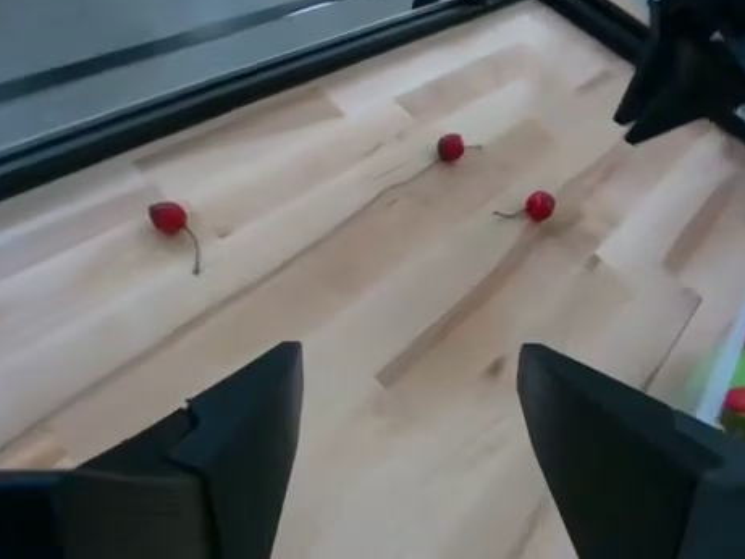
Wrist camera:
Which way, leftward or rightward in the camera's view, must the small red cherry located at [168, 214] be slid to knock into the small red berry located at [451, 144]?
Rightward
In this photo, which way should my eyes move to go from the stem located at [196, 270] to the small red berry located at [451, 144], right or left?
Right
